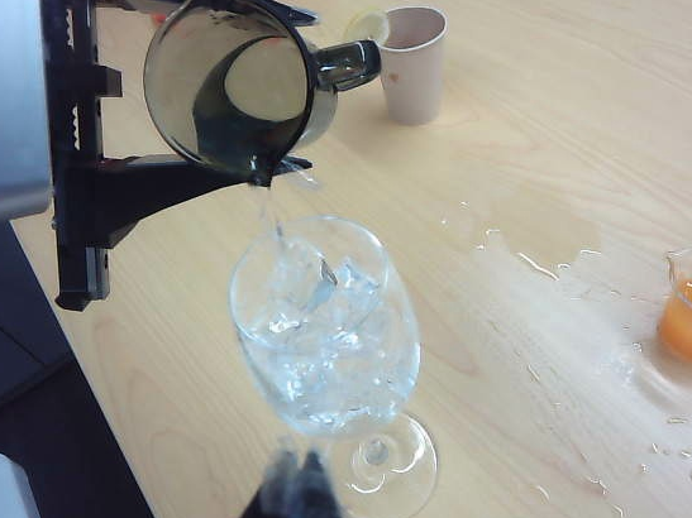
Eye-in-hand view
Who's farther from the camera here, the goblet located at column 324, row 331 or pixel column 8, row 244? Pixel column 8, row 244
